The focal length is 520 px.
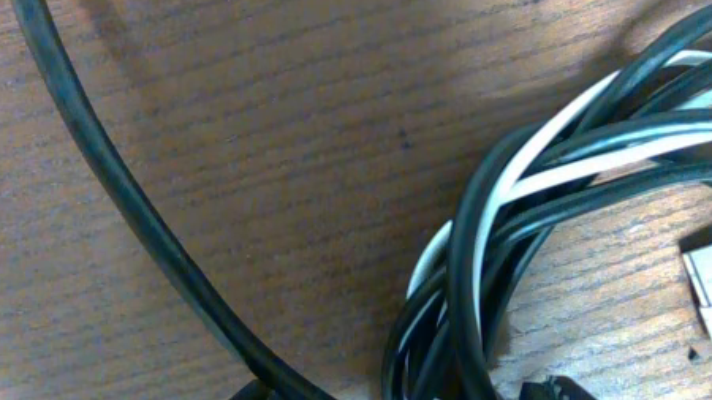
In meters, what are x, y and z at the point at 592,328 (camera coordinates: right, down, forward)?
(0.052, 0.028, 0.106)

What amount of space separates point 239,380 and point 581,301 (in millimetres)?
74

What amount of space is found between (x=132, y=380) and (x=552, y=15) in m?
0.113

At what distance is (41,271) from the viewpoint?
106mm

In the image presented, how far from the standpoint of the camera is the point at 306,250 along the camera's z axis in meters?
0.105

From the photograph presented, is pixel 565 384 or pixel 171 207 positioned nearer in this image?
pixel 565 384

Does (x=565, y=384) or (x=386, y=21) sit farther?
(x=386, y=21)

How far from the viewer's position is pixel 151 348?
0.351 ft

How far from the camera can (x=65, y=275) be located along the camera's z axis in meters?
0.106

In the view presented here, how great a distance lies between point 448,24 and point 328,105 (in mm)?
29

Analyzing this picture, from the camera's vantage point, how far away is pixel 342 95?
0.340ft

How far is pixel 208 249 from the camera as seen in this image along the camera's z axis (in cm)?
10.6

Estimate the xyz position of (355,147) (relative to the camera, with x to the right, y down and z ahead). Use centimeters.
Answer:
(0.0, -1.0, 10.4)

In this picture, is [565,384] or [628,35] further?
[628,35]

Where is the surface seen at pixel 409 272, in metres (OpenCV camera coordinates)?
(0.011, 0.015, 0.105)

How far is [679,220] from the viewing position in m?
0.104

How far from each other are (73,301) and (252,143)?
1.87 inches

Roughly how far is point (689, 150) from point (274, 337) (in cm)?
9.4

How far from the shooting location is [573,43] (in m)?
0.102

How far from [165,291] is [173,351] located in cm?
1.3

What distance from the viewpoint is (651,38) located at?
10.2 centimetres
